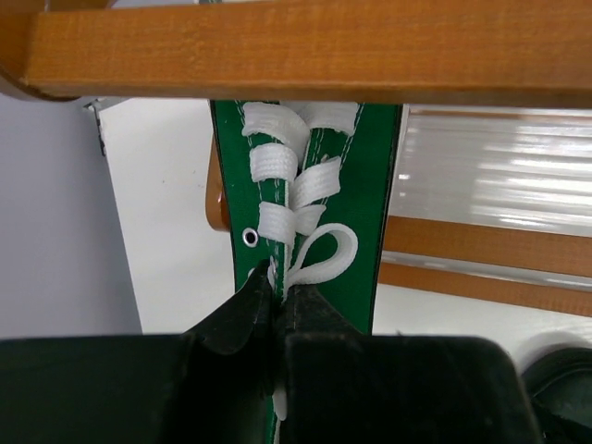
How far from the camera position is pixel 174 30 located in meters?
0.084

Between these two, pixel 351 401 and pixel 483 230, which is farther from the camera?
pixel 483 230

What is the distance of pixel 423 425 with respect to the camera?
2.9 cm

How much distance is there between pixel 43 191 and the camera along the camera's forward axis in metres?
0.396

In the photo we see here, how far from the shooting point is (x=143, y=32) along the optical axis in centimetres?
8.6

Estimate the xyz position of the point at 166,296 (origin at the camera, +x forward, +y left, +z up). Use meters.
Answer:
(0.427, 0.156, -0.082)

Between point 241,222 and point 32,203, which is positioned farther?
point 32,203

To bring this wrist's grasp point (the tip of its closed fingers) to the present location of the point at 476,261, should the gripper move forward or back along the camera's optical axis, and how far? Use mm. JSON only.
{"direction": "forward", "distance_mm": 41}

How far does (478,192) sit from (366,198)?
0.237 meters

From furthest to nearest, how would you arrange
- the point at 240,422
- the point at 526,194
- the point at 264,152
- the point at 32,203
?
the point at 32,203
the point at 526,194
the point at 264,152
the point at 240,422

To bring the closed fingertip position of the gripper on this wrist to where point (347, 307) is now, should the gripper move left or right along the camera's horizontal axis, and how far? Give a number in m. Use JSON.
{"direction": "right", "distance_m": 0.026}

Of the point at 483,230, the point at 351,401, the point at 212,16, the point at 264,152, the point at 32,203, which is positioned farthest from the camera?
the point at 32,203

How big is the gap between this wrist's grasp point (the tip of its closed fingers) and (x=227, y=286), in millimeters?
270

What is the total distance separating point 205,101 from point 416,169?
244mm

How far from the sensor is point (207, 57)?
0.082 meters

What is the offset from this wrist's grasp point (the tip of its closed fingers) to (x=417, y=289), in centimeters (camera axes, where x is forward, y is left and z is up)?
(18.6, -11.6, -4.1)

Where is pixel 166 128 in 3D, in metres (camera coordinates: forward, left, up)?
(0.425, 0.157, 0.117)

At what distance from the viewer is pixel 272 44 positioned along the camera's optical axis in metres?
0.078

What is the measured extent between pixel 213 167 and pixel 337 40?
0.498 feet

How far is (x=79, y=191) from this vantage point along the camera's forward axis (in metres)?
0.442

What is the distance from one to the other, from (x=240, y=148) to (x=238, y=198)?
0.018 metres

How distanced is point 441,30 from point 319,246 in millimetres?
81

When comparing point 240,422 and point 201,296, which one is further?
point 201,296

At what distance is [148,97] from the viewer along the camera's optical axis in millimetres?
94

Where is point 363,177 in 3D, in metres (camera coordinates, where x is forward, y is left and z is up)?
(0.134, -0.024, 0.019)

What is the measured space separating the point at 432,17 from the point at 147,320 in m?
0.448

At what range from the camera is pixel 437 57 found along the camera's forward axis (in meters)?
0.069
